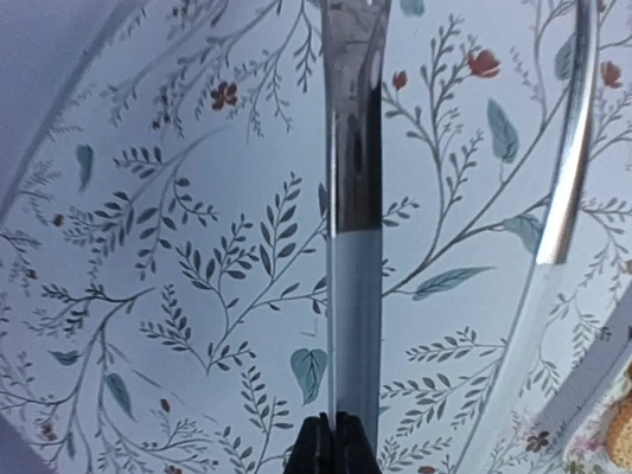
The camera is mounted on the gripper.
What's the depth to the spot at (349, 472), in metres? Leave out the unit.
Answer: 0.07
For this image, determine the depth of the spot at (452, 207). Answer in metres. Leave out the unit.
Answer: 0.18
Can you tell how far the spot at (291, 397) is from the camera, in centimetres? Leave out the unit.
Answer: 20
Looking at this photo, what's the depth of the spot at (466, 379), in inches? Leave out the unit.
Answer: 7
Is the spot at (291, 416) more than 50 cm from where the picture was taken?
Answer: No
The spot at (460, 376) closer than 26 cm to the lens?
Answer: Yes
